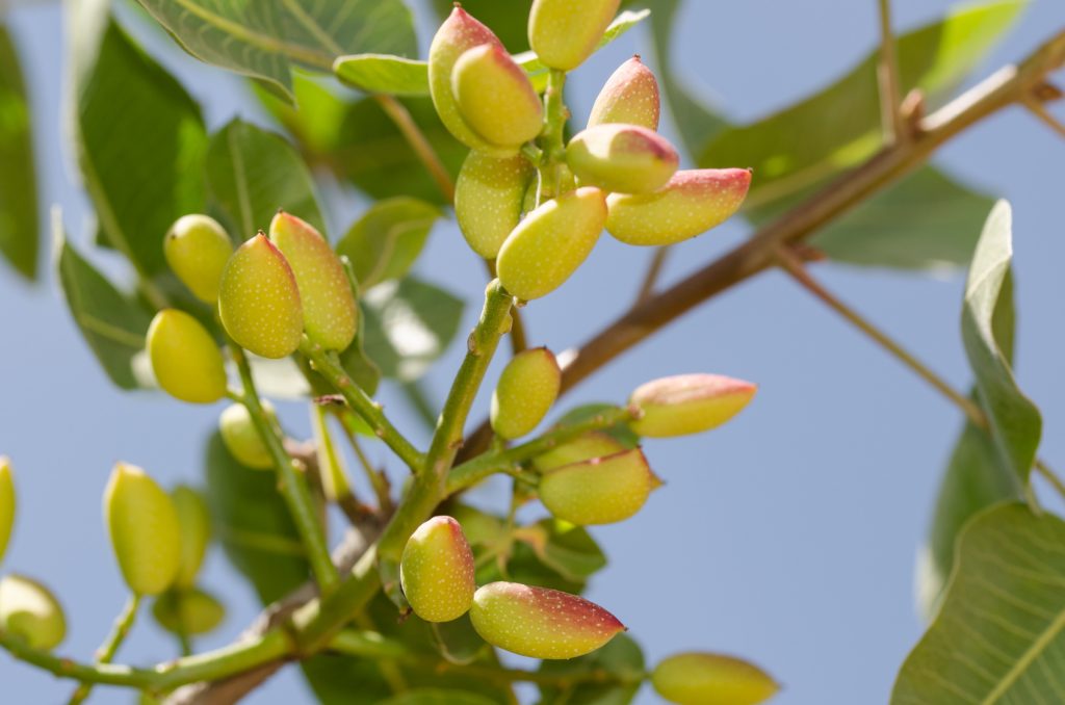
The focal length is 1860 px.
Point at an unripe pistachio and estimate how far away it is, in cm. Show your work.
Pixel: (540, 621)
Opposite edges: (470, 609), (623, 630)
Apparent span = √((623 − 470)² + (630 − 609)²) = 154 px
True span ≈ 2.1 cm
Distance from the camera = focal length × true span ÷ apparent span = 1860 × 2.1 ÷ 154 = 25.4 cm
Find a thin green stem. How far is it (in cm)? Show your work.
Pixel: (446, 434)
Opposite edges: (385, 584), (505, 291)
Apparent span = √((505 − 385)² + (584 − 291)²) = 317 px
True span ≈ 4.6 cm
Distance from the camera = focal length × true span ÷ apparent span = 1860 × 4.6 ÷ 317 = 27.0 cm
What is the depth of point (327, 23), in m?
0.34
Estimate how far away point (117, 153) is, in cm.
37.1
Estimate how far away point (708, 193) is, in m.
0.26
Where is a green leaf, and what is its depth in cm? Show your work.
Pixel: (991, 353)
Opposite edges: (991, 210), (1021, 482)
Apparent span = √((1021 − 991)² + (482 − 210)²) = 274 px
True span ≈ 4.6 cm
Distance from the camera = focal length × true span ÷ apparent span = 1860 × 4.6 ÷ 274 = 31.2 cm
